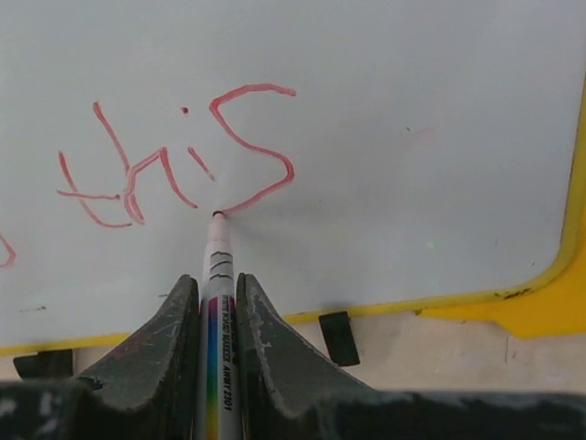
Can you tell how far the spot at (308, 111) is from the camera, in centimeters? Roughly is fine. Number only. 18
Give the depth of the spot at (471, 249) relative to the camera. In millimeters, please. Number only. 214
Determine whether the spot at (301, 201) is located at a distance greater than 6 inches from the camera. Yes.
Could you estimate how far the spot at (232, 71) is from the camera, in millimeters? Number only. 167
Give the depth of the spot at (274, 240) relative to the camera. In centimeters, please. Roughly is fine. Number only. 21
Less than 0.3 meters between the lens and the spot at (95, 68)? Yes.
